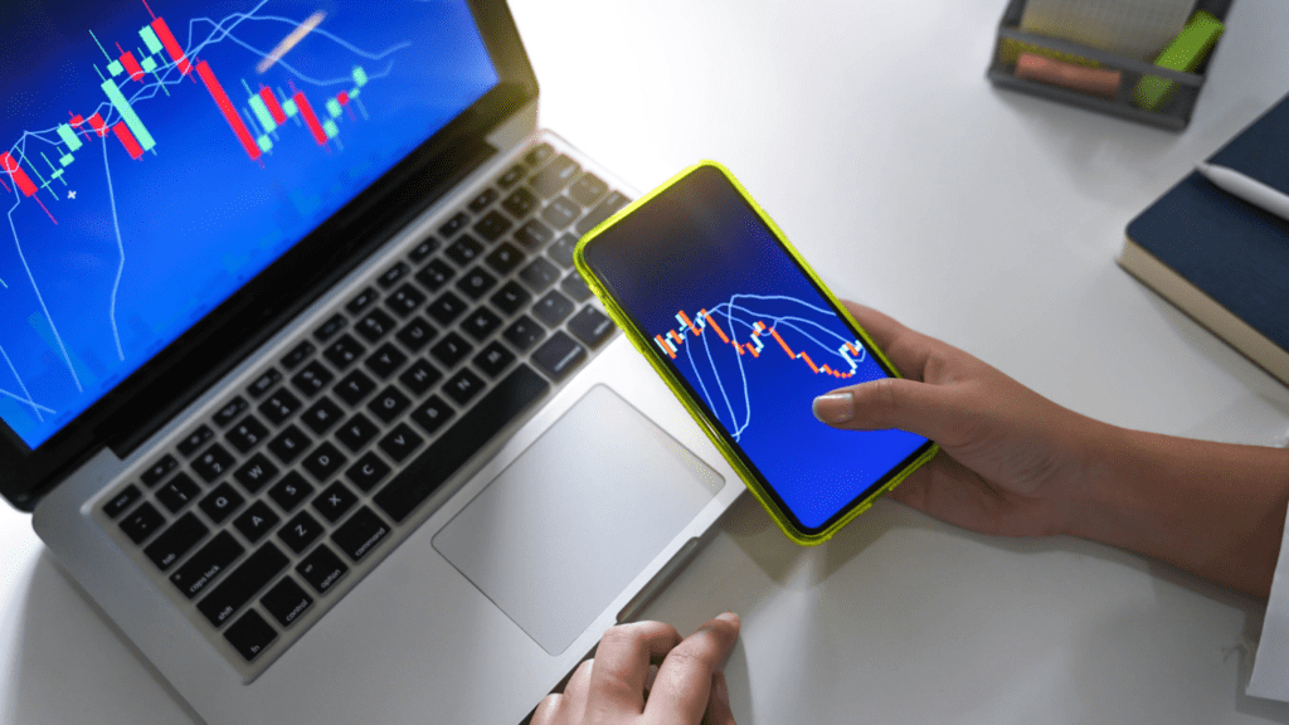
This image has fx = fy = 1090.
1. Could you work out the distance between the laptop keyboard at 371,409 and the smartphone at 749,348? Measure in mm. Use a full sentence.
Going straight from the laptop keyboard at 371,409 to the smartphone at 749,348 covers 164 millimeters.
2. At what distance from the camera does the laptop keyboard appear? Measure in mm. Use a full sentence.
The distance from the camera to the laptop keyboard is 469 millimeters.
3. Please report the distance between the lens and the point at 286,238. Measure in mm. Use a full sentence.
The distance between the lens and the point at 286,238 is 481 millimeters.
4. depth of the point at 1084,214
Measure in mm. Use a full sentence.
As far as I can tell, the point at 1084,214 is 538 millimeters from the camera.
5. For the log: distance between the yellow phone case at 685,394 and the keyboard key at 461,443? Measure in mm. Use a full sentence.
A straight line from the yellow phone case at 685,394 to the keyboard key at 461,443 would be 99 millimeters long.
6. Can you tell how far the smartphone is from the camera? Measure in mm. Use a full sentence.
The camera sees the smartphone at a depth of 464 millimeters.
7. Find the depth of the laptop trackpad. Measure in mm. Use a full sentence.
The z-distance from the camera to the laptop trackpad is 454 millimeters.
